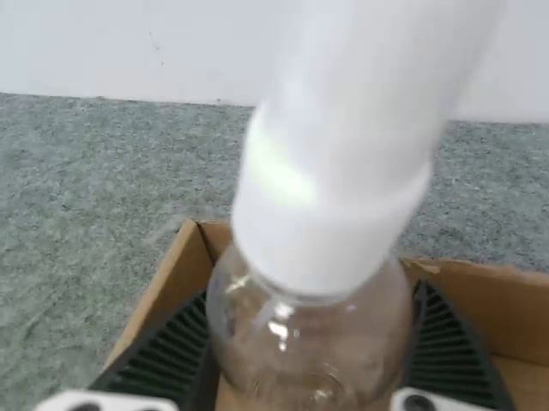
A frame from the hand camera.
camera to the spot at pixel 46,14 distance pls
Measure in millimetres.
330 millimetres.

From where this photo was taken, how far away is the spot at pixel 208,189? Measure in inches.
12.1 inches.

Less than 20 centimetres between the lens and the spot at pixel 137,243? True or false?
False.

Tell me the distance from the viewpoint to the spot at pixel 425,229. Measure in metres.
0.290 metres.

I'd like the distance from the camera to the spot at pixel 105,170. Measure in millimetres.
322 millimetres.

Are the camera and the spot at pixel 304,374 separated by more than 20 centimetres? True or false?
False.

